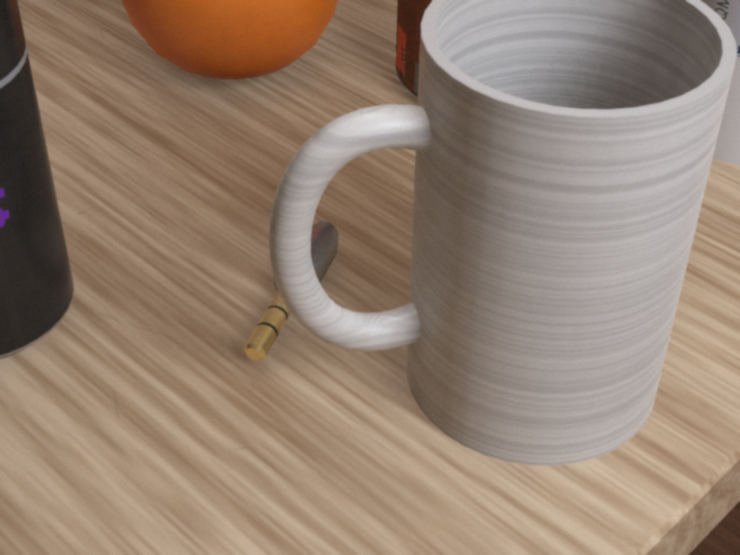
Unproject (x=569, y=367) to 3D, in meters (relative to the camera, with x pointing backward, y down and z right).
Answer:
(-0.282, 0.021, 0.047)

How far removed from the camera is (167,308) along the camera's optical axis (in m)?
0.349

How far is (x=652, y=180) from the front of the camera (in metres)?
0.250

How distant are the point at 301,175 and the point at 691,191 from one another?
3.39 inches

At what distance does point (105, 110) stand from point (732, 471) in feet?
0.822

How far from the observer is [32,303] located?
1.063ft

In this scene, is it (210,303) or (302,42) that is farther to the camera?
(302,42)

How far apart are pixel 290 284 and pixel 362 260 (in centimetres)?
8.6

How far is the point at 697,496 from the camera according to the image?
29.9 cm

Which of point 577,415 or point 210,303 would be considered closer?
point 577,415

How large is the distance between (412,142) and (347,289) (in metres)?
0.099

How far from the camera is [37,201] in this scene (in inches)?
12.29

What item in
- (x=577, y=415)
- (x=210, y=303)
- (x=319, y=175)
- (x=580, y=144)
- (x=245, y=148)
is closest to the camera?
(x=580, y=144)

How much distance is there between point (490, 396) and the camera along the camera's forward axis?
11.56 inches

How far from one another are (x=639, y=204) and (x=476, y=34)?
0.066 meters

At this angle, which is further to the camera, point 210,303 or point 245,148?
point 245,148

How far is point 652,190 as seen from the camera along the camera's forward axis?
252mm

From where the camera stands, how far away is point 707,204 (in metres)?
0.391

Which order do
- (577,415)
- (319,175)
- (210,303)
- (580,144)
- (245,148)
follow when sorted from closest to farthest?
(580,144), (319,175), (577,415), (210,303), (245,148)

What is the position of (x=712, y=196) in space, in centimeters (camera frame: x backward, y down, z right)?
(-39.5, -2.7, 11.4)

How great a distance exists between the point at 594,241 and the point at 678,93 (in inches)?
2.13

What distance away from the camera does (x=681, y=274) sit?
11.24 inches

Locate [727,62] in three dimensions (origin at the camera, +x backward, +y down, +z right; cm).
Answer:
(-25.4, -4.6, 7.6)
